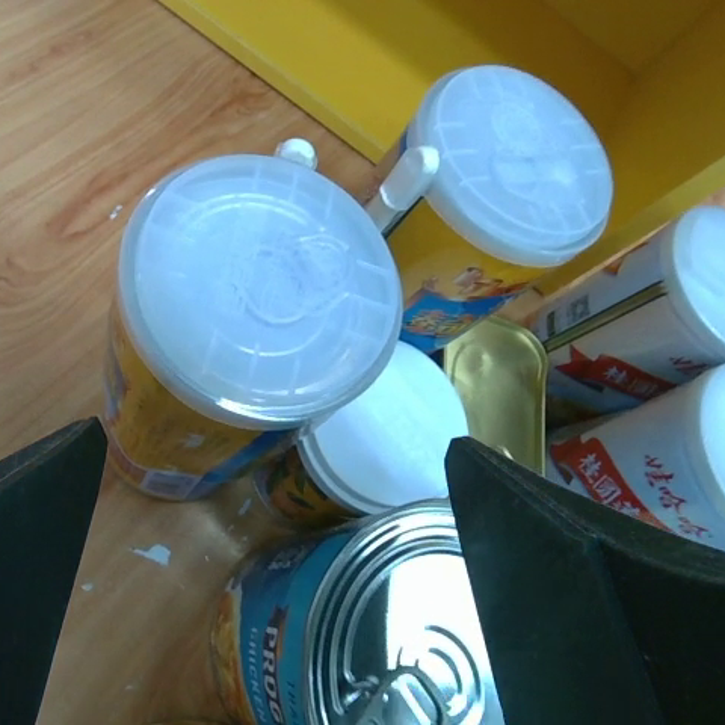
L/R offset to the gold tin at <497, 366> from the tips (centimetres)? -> right by 9.7
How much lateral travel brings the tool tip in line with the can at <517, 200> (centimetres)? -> right by 6.6
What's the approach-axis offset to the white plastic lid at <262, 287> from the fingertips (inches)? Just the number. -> 0.6
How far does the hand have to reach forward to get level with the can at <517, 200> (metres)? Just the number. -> 0.060
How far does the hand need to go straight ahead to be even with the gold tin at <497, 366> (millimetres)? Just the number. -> 89
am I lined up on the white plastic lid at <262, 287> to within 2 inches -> yes
